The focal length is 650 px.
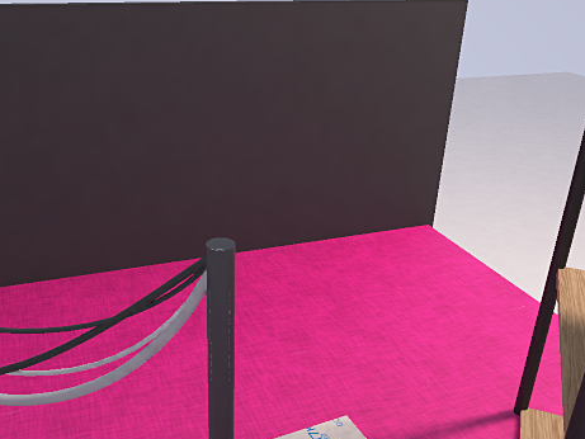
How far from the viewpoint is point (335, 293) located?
1.11 meters

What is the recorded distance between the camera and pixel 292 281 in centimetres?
113.9

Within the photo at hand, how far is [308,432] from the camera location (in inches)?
29.62

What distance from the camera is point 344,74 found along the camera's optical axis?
117.2 centimetres

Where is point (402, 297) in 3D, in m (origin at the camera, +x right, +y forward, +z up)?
(0.188, 1.106, -0.133)

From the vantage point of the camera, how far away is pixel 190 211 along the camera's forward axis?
1157mm

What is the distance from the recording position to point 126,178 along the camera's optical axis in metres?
1.08

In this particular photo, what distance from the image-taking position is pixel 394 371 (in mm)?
916

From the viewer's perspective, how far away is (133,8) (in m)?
0.99

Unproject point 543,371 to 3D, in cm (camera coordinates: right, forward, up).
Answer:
(35.9, 93.5, -21.8)

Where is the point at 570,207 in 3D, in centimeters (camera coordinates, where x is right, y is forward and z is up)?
(30.5, 72.6, 1.3)

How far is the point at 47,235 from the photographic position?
106.8 cm
